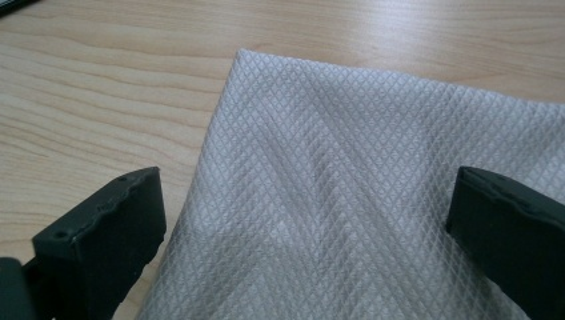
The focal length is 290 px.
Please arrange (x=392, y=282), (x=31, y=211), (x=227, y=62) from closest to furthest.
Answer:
1. (x=392, y=282)
2. (x=31, y=211)
3. (x=227, y=62)

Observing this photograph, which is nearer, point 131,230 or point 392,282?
point 131,230

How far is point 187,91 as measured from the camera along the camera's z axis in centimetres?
13.6

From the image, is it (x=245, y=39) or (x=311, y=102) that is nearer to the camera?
(x=311, y=102)

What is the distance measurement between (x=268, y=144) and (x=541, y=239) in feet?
0.266

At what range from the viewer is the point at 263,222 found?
0.103m

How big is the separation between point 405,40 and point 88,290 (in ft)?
0.510

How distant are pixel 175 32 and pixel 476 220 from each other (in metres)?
0.162

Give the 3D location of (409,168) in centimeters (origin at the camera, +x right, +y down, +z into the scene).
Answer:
(4.5, 0.3, 10.2)

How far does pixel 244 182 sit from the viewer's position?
0.355 feet

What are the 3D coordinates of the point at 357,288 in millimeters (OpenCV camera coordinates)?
(24, 40, 90)

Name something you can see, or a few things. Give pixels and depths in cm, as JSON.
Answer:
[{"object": "cloth", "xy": [373, 194], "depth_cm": 10.3}]

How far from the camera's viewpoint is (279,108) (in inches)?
4.51

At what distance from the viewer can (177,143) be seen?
0.122 m

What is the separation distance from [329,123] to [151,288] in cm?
8.5

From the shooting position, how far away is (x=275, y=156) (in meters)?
0.109

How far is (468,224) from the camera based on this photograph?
0.248 ft

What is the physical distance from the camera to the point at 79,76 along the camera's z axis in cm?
14.7
